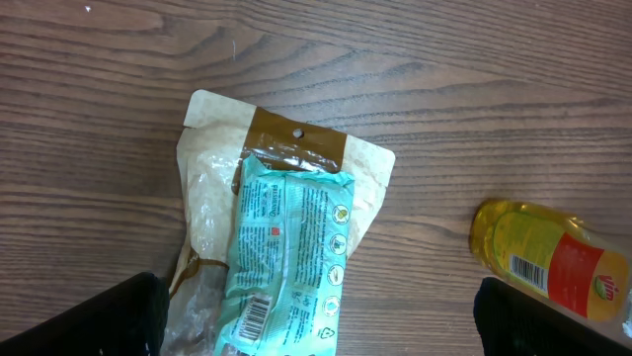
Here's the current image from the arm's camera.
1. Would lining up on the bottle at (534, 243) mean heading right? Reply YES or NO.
YES
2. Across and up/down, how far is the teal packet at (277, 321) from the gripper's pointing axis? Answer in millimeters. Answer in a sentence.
It's 23 millimetres to the left and 93 millimetres down.
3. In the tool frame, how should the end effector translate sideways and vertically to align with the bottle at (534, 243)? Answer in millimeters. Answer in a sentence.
Aligning the claw with the bottle at (534, 243) in the tool frame takes 153 millimetres to the right and 66 millimetres down.
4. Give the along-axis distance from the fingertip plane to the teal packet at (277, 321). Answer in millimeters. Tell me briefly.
67 millimetres along the approach axis.
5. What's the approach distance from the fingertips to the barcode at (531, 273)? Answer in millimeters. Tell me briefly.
101 millimetres.
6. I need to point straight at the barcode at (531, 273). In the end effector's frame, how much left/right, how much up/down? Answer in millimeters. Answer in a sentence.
In the end effector's frame, pointing the fingers straight at the barcode at (531, 273) calls for a shift of 151 millimetres to the right and 85 millimetres down.
